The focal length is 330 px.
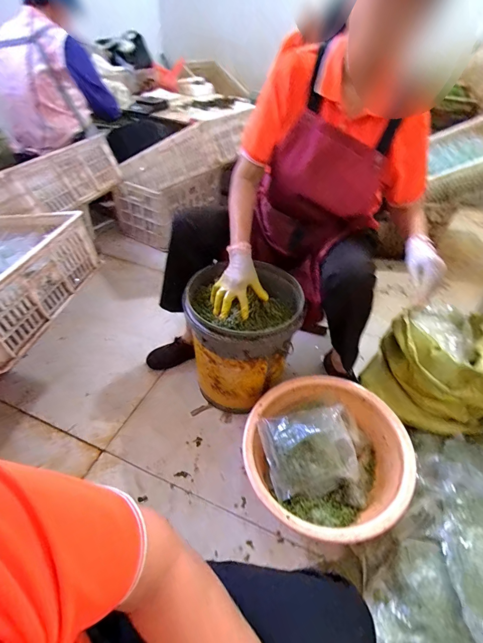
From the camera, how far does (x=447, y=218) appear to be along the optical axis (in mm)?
1664

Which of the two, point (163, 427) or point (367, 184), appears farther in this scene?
point (163, 427)

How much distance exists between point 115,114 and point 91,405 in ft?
4.60

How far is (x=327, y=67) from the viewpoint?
769mm

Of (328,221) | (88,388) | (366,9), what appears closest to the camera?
(366,9)

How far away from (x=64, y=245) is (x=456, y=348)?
1121mm

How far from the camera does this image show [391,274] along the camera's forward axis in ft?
5.42

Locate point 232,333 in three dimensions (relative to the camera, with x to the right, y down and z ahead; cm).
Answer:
(-2.1, 2.8, 78.7)

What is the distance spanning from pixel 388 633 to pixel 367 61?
45.01 inches

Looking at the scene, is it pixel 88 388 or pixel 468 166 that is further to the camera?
pixel 468 166

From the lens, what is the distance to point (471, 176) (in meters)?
1.52

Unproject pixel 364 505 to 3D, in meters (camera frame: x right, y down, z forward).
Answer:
(0.290, 0.434, 0.782)

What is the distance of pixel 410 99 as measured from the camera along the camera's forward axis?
0.74 meters

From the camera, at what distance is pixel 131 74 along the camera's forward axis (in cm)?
216.2

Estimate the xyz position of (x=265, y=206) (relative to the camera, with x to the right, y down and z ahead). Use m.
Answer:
(0.075, -0.363, 1.050)

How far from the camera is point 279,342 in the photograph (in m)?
0.82

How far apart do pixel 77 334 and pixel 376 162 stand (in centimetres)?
111.5

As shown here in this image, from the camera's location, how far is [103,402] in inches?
40.34

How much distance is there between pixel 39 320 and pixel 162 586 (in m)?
0.66

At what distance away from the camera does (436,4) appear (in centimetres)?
62.6

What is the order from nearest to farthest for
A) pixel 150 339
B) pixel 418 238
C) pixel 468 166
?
pixel 418 238, pixel 150 339, pixel 468 166

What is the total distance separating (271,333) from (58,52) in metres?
1.38

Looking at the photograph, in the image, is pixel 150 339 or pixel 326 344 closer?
pixel 150 339
